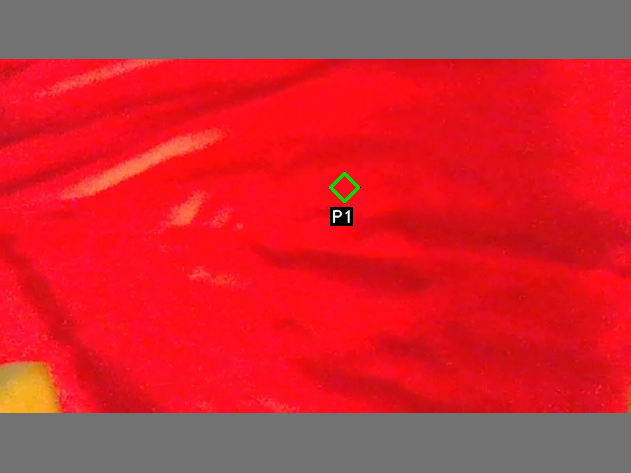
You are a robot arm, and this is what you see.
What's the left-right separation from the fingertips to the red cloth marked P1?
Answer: 0.003 m to the right.
